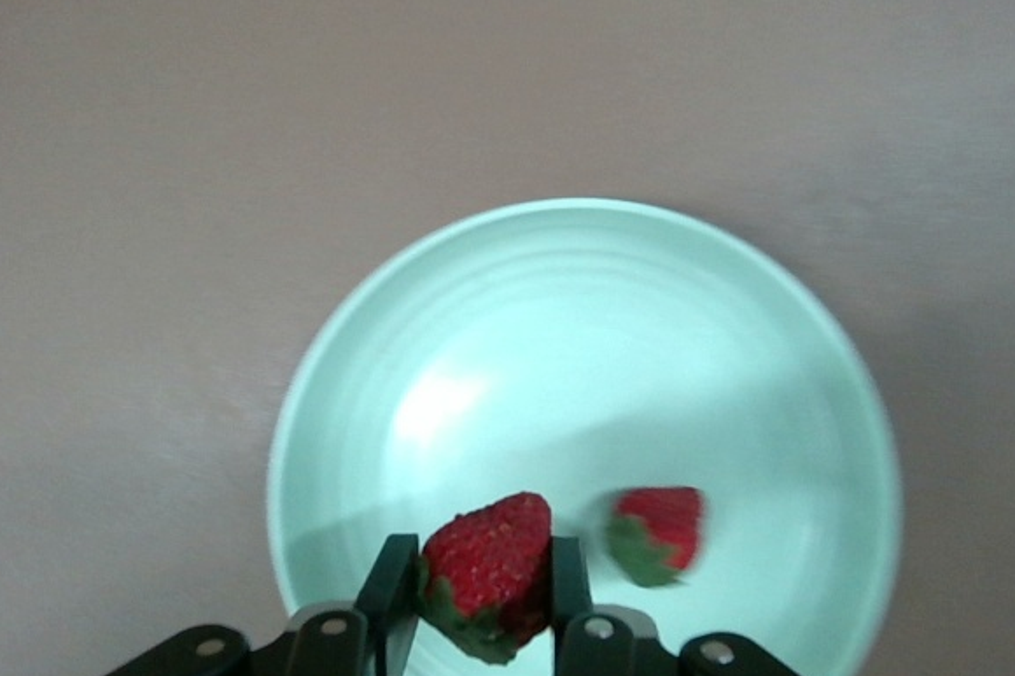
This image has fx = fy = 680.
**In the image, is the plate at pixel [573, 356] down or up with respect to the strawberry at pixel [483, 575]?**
Up.

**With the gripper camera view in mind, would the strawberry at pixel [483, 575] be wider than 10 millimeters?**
Yes.

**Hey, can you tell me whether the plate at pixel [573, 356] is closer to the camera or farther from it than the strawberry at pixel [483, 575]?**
Farther.

